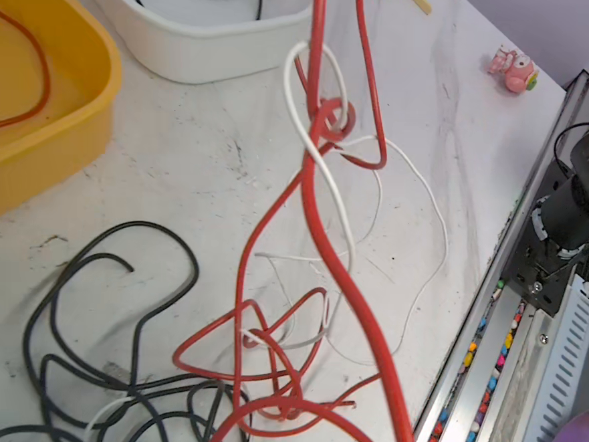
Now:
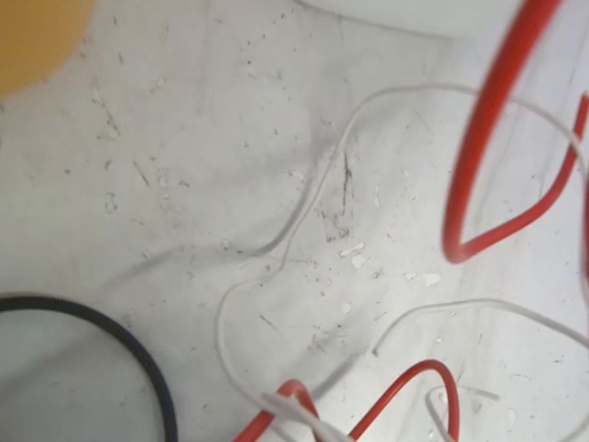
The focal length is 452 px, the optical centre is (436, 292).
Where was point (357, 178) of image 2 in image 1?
[244, 149]
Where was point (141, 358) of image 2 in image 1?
[174, 237]
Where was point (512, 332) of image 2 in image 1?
[359, 198]
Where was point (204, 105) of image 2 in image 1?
[165, 141]
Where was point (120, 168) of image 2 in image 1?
[141, 174]
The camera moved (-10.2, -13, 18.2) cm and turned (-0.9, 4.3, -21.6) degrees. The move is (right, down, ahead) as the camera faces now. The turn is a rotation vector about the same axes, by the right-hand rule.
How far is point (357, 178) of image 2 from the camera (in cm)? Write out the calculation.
Same point in image 1: (244, 149)
Lens distortion: small, but non-square pixels can throw off triangulation
Depth by eye ≈ 18.0 cm
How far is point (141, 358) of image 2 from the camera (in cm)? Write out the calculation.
Same point in image 1: (174, 237)
Lens distortion: small
With the camera's turn undone = (174, 237) rotated by (0.9, -4.3, 21.6) degrees = (169, 123)
Shift in y = 123 - 358 = -235 px
Pixels from centre = 123 - 292 = -169 px
Depth = (focal length * move down - pixels from centre * move ahead) / shift = (452 * (-13) - (-169) * 18.2) / (-235) = (-5876 - (-3075.8)) / (-235) = -2800.2 / (-235) = 11.9 cm
